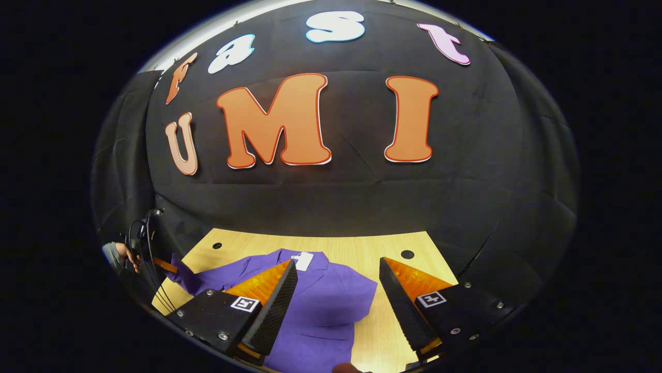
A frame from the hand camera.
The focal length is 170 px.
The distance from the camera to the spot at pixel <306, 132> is 42.9 cm.
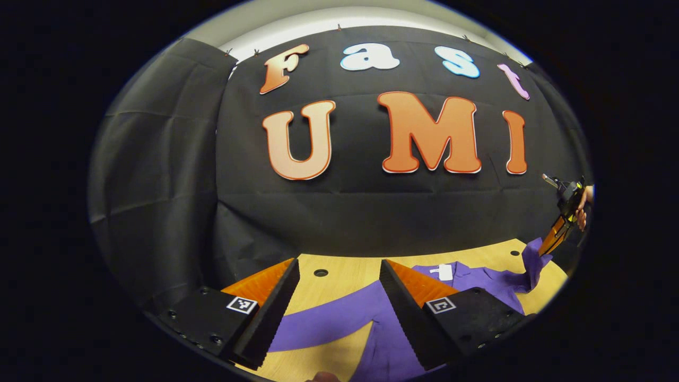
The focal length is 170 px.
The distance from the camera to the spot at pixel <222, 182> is 77.6 cm.
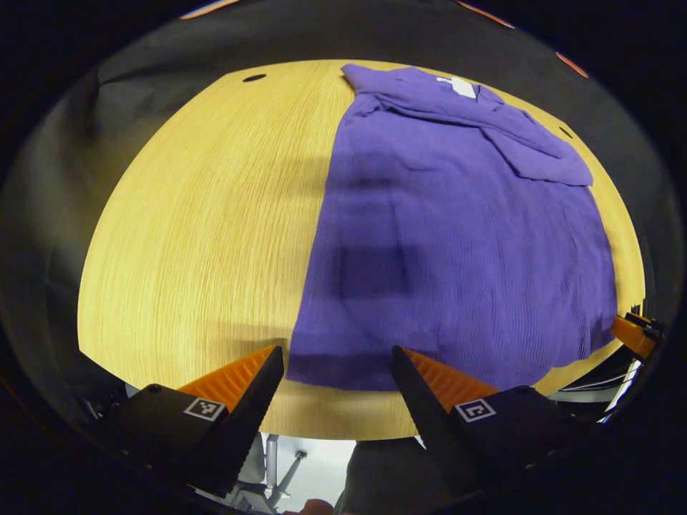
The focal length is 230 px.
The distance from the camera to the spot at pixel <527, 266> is 17.2 cm.
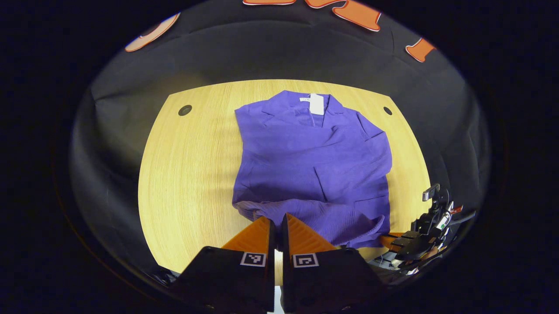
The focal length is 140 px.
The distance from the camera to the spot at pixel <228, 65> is 35.8 cm.
